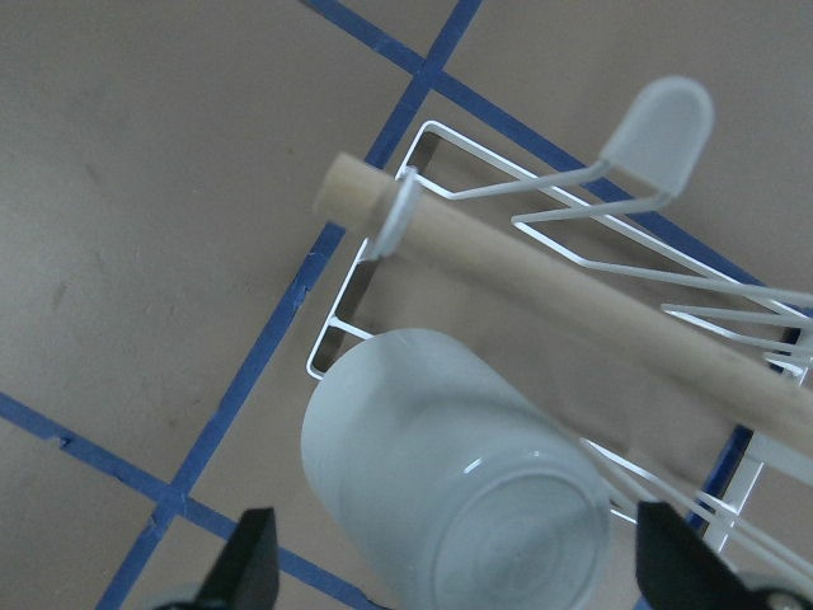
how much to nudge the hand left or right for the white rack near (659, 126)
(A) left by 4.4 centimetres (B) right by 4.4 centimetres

B

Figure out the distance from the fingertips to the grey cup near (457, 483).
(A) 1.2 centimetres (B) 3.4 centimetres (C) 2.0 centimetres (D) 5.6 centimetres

B

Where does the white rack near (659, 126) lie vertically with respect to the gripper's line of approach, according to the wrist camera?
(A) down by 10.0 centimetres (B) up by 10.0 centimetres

B

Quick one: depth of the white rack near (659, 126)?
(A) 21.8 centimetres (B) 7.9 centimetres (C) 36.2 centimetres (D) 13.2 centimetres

D

